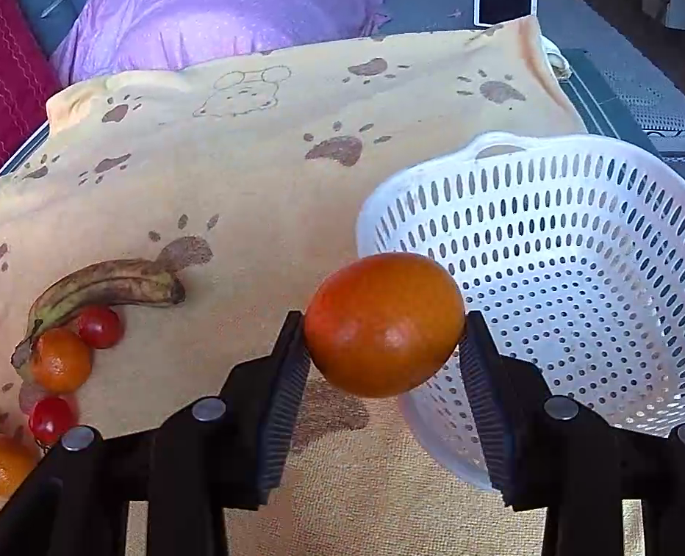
### camera to point (24, 379) distance pls
Measure in inches.
9.6 inches

### camera to point (383, 157) distance pls
Measure in inches.
13.2 inches

### camera to point (422, 316) distance pls
Measure in inches.
4.2 inches

### camera to point (489, 384) distance pls
Measure in inches.
3.4 inches

### camera to point (514, 398) distance pls
Measure in inches.
3.2 inches

### camera to point (642, 388) distance pls
Measure in inches.
7.3 inches

